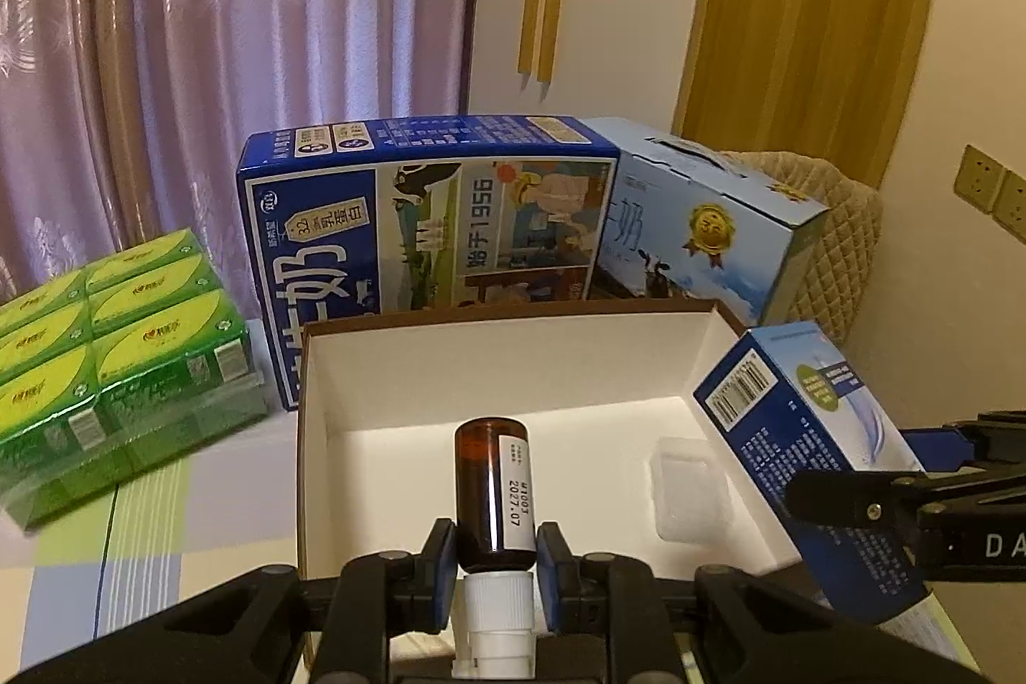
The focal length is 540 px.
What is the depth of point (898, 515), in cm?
12.0
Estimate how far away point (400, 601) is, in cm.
9.9
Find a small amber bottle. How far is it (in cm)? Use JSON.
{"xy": [495, 478], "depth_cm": 15.2}
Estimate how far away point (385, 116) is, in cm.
116.3
